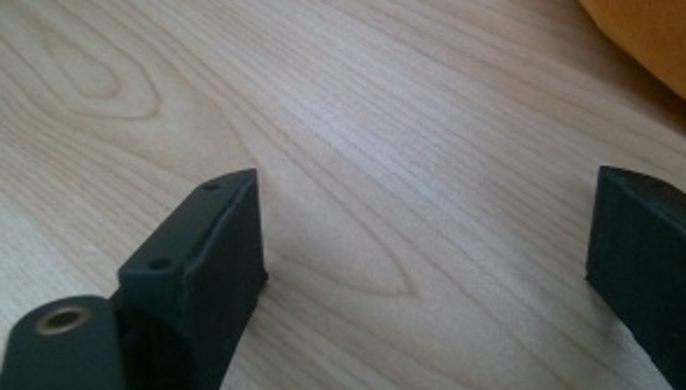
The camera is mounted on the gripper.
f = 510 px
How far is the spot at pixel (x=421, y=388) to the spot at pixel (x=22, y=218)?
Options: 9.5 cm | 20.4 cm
9.5 cm
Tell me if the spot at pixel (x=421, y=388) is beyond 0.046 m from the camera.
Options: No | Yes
Yes
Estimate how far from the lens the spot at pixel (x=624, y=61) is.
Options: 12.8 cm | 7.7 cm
12.8 cm
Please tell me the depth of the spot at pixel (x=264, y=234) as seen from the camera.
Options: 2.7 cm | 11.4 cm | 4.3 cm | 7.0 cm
11.4 cm
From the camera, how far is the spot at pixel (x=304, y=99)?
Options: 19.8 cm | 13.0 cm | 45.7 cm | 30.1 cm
13.0 cm
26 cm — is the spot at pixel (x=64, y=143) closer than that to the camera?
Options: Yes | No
Yes
